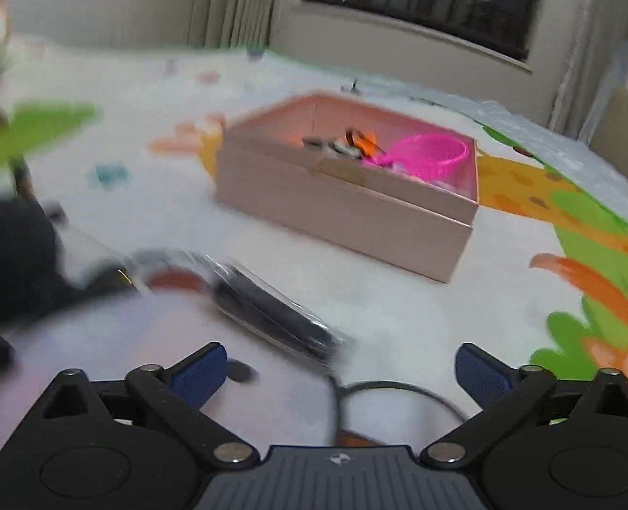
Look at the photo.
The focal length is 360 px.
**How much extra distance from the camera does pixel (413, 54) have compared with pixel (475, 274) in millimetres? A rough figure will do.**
It's 1534 mm deeper.

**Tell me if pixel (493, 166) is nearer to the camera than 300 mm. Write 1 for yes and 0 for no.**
0

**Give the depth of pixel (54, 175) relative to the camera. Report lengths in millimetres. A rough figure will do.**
Depth: 292 mm.

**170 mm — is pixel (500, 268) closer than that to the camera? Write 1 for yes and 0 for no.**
0

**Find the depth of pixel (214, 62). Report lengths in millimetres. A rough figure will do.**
737 mm from the camera.

